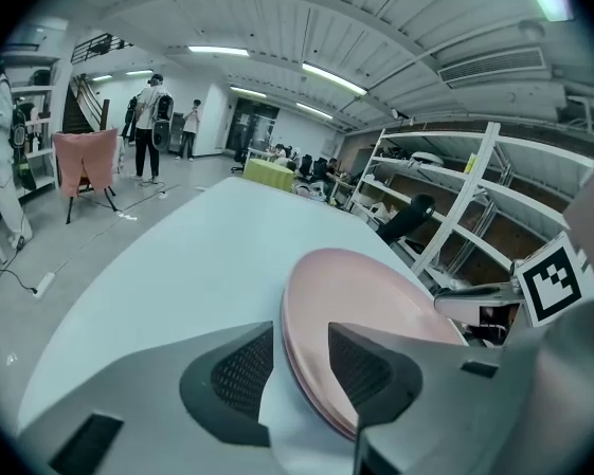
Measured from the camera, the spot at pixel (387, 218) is 198.3 centimeters away.
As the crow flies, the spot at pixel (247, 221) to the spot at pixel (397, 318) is 33.2 centimeters.
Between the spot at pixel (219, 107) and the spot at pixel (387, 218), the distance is 626.5 centimeters.
